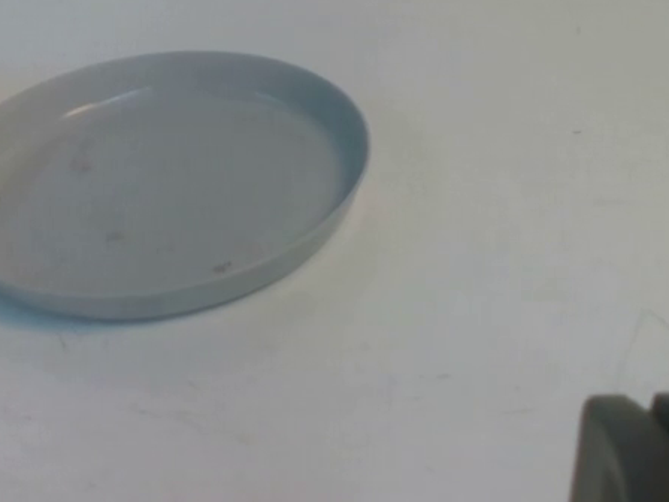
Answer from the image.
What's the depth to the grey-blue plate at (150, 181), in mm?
418 millimetres.
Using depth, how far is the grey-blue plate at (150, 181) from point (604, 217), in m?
0.200 metres.
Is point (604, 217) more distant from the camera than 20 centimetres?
Yes.
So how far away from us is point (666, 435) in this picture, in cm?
10.3 centimetres.
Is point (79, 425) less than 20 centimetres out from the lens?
No.
